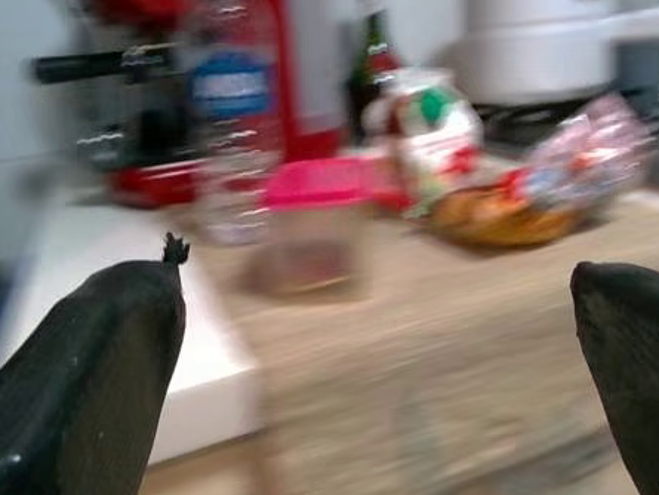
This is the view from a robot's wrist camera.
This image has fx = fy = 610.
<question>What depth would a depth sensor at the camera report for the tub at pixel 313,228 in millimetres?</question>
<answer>337 mm.</answer>
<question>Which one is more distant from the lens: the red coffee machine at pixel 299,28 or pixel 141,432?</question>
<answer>The red coffee machine at pixel 299,28 is the more distant one.</answer>
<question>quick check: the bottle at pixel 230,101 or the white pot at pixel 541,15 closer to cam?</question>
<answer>It looks like the bottle is nearer.</answer>
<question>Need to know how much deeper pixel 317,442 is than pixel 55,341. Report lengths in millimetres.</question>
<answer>It's 242 mm farther away.</answer>
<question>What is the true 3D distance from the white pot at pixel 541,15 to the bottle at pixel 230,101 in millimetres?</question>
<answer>approx 455 mm</answer>
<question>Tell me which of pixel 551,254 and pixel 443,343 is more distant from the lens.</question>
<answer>pixel 551,254</answer>
